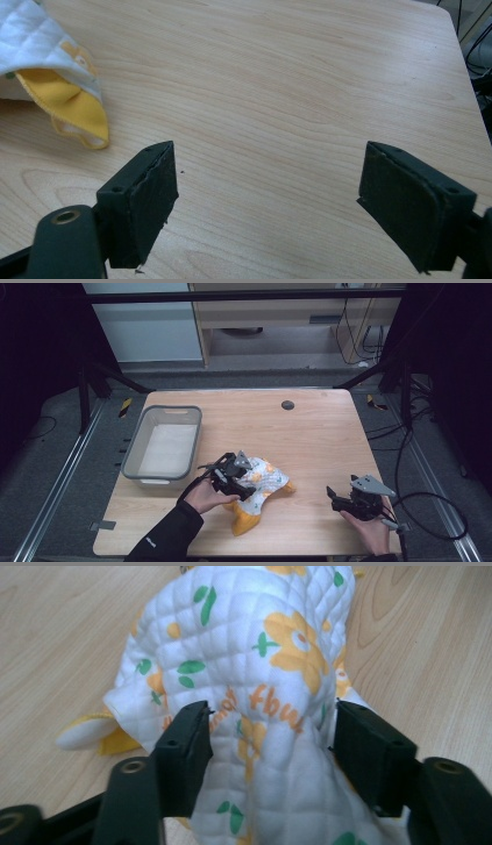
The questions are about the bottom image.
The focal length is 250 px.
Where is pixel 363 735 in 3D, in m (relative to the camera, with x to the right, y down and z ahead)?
(0.037, 0.009, 0.078)

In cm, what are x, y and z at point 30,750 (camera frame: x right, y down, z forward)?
(-14.6, 3.1, 17.0)

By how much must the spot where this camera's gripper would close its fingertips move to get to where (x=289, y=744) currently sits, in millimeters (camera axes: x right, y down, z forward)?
(2, 4, -43)

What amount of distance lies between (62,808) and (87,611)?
147 mm

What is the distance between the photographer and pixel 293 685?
7.0 cm

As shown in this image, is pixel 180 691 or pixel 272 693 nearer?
pixel 272 693

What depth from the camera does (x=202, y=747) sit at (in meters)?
0.082

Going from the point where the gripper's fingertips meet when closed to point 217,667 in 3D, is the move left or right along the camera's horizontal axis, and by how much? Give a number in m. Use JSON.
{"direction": "left", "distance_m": 0.020}

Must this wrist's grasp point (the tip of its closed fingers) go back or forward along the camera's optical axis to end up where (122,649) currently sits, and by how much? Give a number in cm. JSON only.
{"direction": "forward", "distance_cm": 7.8}

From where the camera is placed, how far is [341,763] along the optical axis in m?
0.091

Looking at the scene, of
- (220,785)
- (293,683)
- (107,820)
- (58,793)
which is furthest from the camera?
(58,793)

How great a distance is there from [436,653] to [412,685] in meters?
0.034

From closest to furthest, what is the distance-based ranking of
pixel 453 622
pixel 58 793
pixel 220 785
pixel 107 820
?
pixel 107 820 → pixel 220 785 → pixel 58 793 → pixel 453 622

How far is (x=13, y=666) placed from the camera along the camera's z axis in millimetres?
188

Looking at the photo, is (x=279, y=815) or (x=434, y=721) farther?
(x=434, y=721)

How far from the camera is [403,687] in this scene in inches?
7.00

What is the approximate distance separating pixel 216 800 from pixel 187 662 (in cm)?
5.5

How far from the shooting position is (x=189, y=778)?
0.071 meters

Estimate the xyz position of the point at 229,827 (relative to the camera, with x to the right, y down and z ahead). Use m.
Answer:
(-0.007, 0.053, 0.109)

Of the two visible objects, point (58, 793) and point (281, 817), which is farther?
point (58, 793)

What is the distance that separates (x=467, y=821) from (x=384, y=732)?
0.096 ft

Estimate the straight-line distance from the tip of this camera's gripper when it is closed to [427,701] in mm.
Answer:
133

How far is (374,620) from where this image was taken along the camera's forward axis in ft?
0.634

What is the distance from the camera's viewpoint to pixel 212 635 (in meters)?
0.084

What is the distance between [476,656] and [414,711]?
67mm

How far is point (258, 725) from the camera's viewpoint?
0.073 meters
